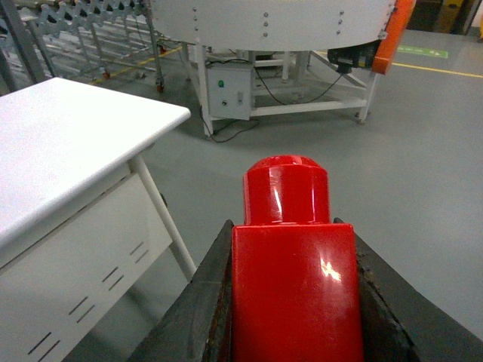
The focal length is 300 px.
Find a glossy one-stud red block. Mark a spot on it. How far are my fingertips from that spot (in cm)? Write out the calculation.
Where the fingertips would meet: at (272, 257), depth ≈ 10.1 cm
Glossy one-stud red block: at (297, 312), depth ≈ 7.2 cm
Forward = object depth − fingertip depth = 7.2 − 10.1 = -2.9 cm
Right of the fingertips ≈ 0.3 cm
Down from the fingertips ≈ 0.7 cm
Distance = √(forward² + right² + down²) = √((-2.9)² + 0.3² + 0.7²) = 3.0 cm
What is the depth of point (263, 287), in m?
0.073
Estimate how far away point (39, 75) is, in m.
1.137
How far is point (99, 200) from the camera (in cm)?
70.0
